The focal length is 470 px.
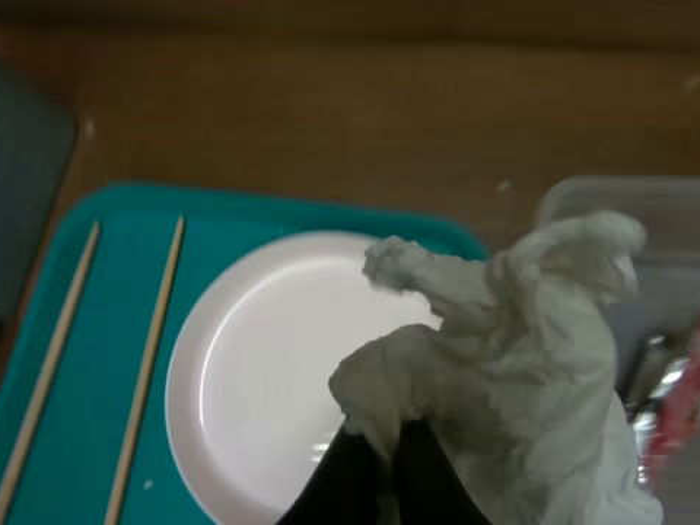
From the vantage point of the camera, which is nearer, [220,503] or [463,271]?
[463,271]

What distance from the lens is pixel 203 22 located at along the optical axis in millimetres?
388

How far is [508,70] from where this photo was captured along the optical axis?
13.71 inches

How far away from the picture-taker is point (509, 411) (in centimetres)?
10.4

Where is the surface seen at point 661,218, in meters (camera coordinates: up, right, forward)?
(0.023, 0.163, 0.234)

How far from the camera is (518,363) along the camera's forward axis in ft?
0.343

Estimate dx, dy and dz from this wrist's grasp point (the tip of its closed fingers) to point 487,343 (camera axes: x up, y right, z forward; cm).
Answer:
(1.6, 2.5, 1.3)

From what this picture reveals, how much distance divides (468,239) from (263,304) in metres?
0.138

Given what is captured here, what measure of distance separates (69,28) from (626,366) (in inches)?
19.66

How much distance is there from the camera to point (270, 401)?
0.974 feet

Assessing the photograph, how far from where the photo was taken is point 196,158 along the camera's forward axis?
1.187ft

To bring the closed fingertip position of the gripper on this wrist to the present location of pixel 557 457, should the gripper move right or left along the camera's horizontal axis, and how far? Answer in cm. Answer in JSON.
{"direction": "right", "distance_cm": 4.0}

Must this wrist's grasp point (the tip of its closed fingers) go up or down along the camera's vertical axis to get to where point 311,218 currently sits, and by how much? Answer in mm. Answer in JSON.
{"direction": "up", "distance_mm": 64}

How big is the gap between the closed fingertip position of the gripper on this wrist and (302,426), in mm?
210

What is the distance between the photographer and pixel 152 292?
33.1 cm

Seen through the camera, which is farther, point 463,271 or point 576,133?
point 576,133

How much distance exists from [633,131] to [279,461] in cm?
32.6

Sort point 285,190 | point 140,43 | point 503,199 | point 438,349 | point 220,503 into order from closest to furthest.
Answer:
point 438,349 < point 220,503 < point 503,199 < point 285,190 < point 140,43

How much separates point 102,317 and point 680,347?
0.363m

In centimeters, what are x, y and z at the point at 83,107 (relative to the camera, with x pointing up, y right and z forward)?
(12.3, -21.0, 38.9)

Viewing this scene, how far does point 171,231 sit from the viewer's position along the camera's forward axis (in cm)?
34.2

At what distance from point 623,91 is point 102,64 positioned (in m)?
0.409

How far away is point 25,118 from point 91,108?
0.053 meters

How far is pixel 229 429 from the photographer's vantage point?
0.294 m

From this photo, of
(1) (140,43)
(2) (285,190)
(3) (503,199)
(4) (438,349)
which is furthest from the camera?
(1) (140,43)

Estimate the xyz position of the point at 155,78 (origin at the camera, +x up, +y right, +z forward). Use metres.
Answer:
(0.148, -0.155, 0.387)

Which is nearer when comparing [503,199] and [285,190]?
[503,199]
